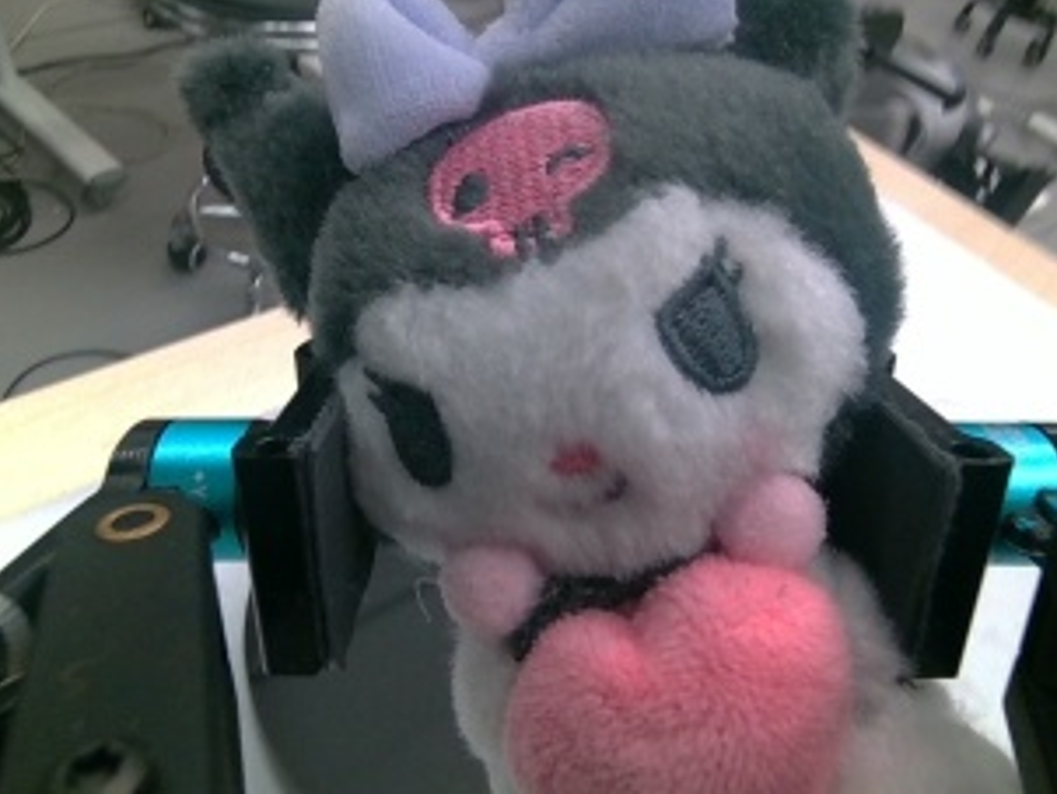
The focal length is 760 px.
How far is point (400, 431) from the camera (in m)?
0.08
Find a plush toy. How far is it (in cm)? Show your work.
Pixel: (558, 201)
Opposite edges: (353, 451), (890, 338)
Size in the image = sqrt((890 - 353)**2 + (451 - 338)**2) = 549 px
Actual size ~ 5.8 cm
Depth = focal length * actual size / size in the image = 760 * 5.8 / 549 = 8.0 cm
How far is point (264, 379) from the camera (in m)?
0.36
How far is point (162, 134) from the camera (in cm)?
151.6
